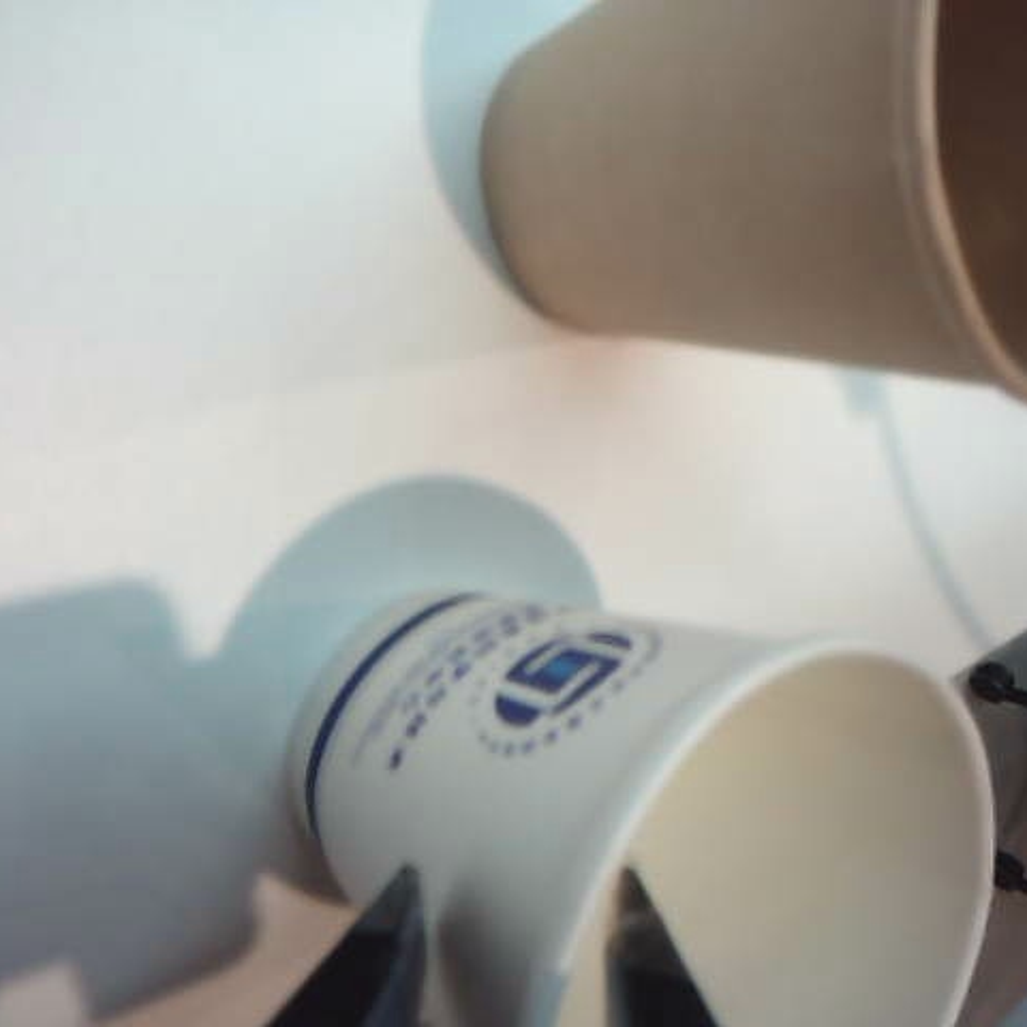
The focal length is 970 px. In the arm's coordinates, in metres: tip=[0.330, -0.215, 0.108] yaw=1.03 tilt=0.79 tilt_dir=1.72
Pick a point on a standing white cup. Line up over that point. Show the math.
Standing white cup: at (638, 794)
Going straight down, the gripper lands at: (517, 905)
Offset right in the image ≈ 0.008 m
Offset up in the image ≈ 0.012 m
Image right, in the arm's axes = (cos(yaw), sin(yaw)) = (cos(1.03), sin(1.03)) = (0.515, 0.857)
Image up, in the arm's axes = (-sin(yaw), cos(yaw)) = (-0.857, 0.515)
Move = offset right × image right + offset up × image up = 0.008 × (0.515, 0.857) + 0.012 × (-0.857, 0.515) = (-0.006, 0.013) m
Goal = tip + move = (0.330, -0.215) + (-0.006, 0.013) = (0.324, -0.202) m
Length of the move = √((-0.006)² + 0.013²) = 0.014 m
Lined up before the move (within 0.02 m)? 0.014 < 0.02, so yes
